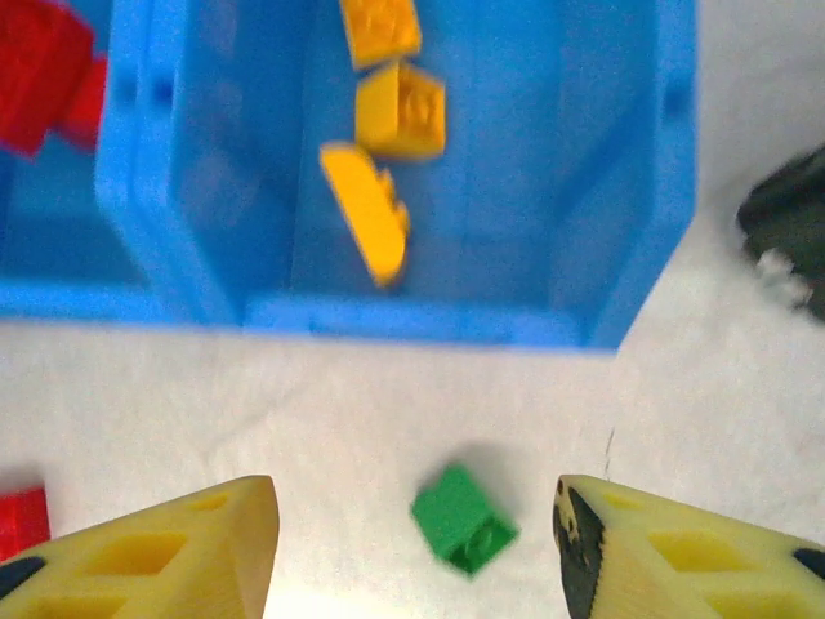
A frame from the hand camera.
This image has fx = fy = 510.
If the blue bin at (67, 267) gets towed away from the middle of the image, which side goes last, right or left?
A. right
B. left
A
Rotate the picture 90 degrees anticlockwise: which edge, top or bottom, is the blue bin at (67, 267) now closer to?
A. bottom
B. top
A
